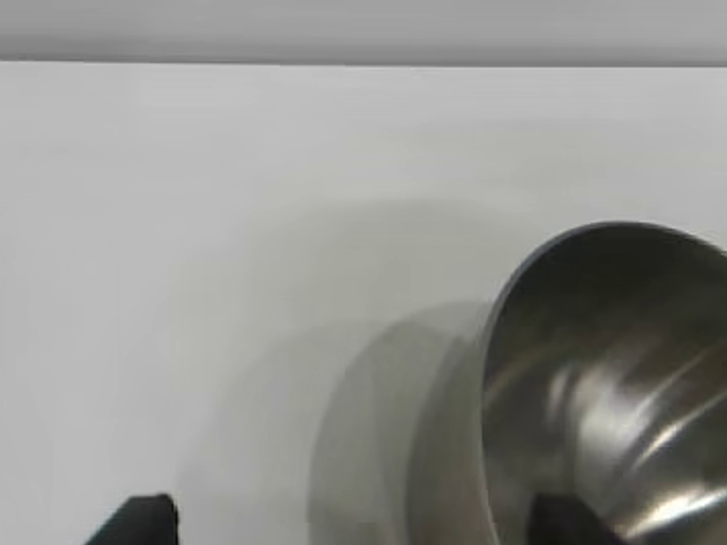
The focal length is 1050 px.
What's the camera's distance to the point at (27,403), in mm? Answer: Around 335 mm
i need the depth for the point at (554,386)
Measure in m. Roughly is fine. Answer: Around 0.42 m
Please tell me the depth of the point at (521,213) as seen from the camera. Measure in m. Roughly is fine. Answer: Around 0.50 m
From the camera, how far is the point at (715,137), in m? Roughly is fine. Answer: Around 0.60 m
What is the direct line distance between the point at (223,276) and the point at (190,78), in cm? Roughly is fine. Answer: Around 10 cm
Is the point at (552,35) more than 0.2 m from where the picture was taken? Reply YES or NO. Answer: YES
